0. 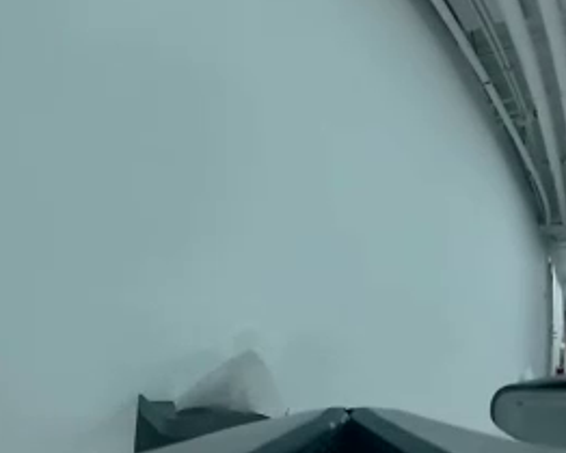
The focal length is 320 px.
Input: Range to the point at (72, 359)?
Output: around 32.8 cm
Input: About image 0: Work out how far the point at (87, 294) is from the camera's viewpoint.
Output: around 35.1 cm
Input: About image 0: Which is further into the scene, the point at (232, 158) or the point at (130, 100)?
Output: the point at (232, 158)
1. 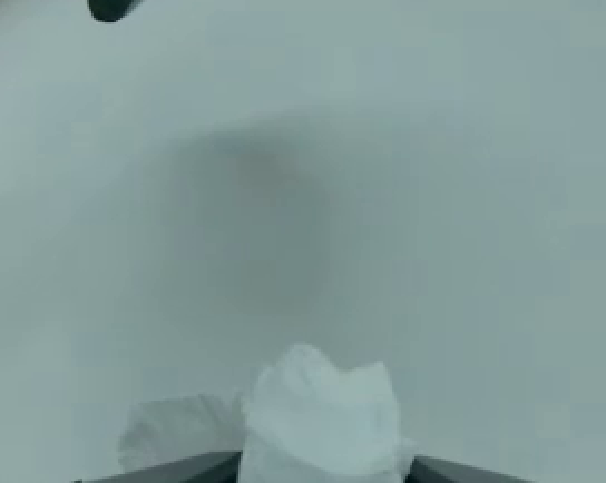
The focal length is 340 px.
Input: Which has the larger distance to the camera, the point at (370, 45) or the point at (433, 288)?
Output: the point at (370, 45)
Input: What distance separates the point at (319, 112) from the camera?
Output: around 29.3 cm
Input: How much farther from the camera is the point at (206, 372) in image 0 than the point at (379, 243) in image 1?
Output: 19.5 cm
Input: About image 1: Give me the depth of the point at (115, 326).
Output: around 26.5 cm
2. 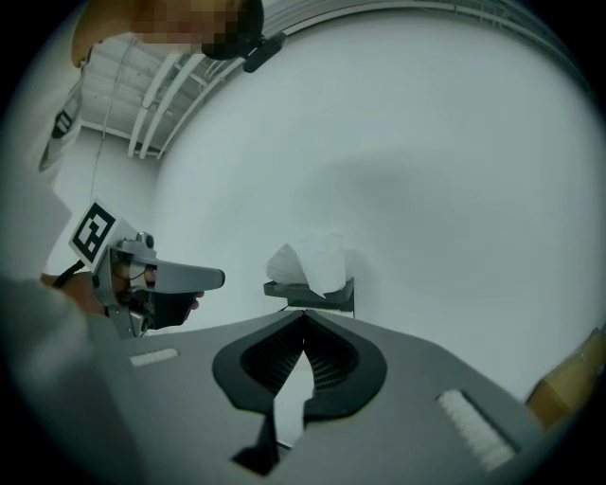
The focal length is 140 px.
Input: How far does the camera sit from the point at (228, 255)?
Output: around 46.2 cm
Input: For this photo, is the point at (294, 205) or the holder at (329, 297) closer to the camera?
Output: the holder at (329, 297)
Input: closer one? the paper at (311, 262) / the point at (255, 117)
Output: the paper at (311, 262)
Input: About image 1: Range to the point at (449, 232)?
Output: around 23.2 cm
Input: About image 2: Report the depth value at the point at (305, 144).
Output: around 35.9 cm
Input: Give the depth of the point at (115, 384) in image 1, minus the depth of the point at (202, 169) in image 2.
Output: -37.1 cm
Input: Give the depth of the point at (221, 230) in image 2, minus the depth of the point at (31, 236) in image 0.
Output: 17.3 cm
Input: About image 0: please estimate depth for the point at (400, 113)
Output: around 93.1 cm
